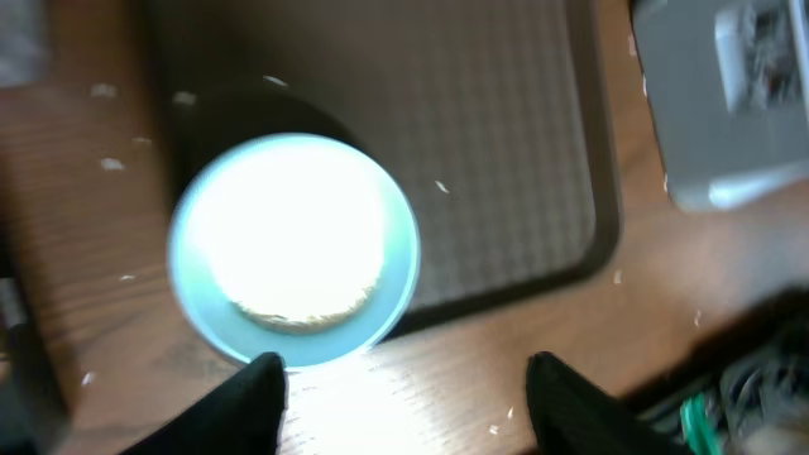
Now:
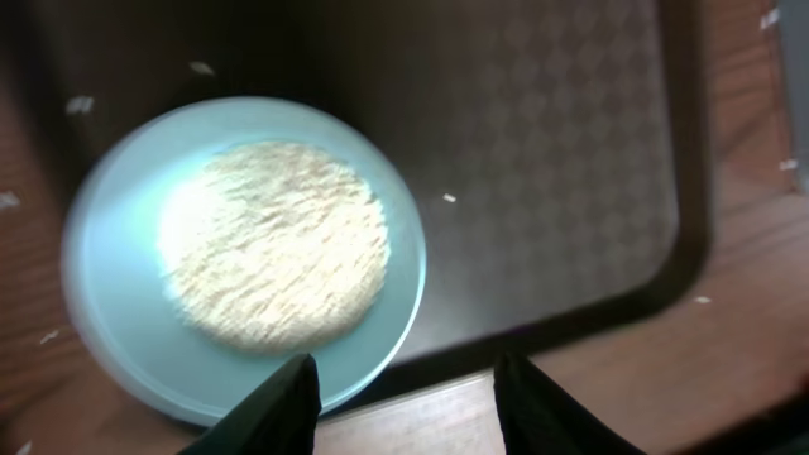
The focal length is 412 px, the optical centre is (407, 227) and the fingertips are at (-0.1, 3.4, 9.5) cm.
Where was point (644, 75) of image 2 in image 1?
[568, 115]
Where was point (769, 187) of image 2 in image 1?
[654, 203]
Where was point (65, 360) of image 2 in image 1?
[136, 299]
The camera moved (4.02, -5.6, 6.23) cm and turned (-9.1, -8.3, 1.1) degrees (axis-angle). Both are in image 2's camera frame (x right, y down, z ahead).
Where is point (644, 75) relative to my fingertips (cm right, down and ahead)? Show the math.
Same point in image 1: (568, 115)
Lens distortion: small
With the camera's turn undone = (568, 115) rotated by (9.1, 8.3, -1.1) degrees = (651, 25)
Shift in y = 25 − 75 = -50 px
Pixels from centre = 25 − 227 = -202 px
Depth = (focal length × move down − pixels from centre × move ahead) ÷ shift = (412 × (-5.6) − (-202) × 6.23) ÷ (-50) = (-2307.2 − (-1258.46)) ÷ (-50) = -1048.74 ÷ (-50) = 21.0 cm
Right of the camera ≈ 12.2 cm
Down from the camera ≈ -7.9 cm
From the fingertips = (right, down, depth) − fingertips = (12.2, -7.9, 21.0) − (-0.1, 3.4, 9.5) = (12.3, -11.3, 11.5) cm
Is that point where the fingertips would close? no
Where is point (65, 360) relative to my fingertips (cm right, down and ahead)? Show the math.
Same point in image 1: (136, 299)
Lens distortion: small
With the camera's turn undone = (136, 299) rotated by (9.1, 8.3, -1.1) degrees = (218, 234)
Shift in x = 218 − 65 = 153 px
Pixels from centre = 218 − 407 = -189 px
Depth = (focal length × move right − pixels from centre × move ahead) ÷ shift = (412 × 4.02 − (-189) × 6.23) ÷ 153 = (1656.24 − (-1177.47)) ÷ 153 = 2833.71 ÷ 153 = 18.5 cm
Right of the camera ≈ -15.6 cm
Down from the camera ≈ 6.1 cm
From the fingertips = (right, down, depth) − fingertips = (-15.6, 6.1, 18.5) − (-0.1, 3.4, 9.5) = (-15.5, 2.7, 9.0) cm
Is that point where the fingertips would close? no
